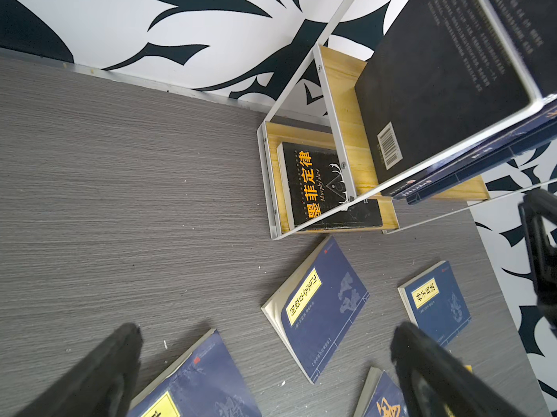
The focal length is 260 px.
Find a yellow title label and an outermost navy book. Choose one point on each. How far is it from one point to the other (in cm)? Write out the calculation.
Yellow title label: pixel (311, 283), depth ~ 43.9 cm
Outermost navy book: pixel (311, 311), depth ~ 42.7 cm
Gap across the image ~ 3.8 cm
Depth gap = 43.9 - 42.7 = 1.2 cm
Total distance = sqrt(gap across the image**2 + depth gap**2) = sqrt(3.8**2 + 1.2**2) = 4.0 cm
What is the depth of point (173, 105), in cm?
46.0
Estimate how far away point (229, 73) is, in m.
0.499
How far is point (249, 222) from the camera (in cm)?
44.8
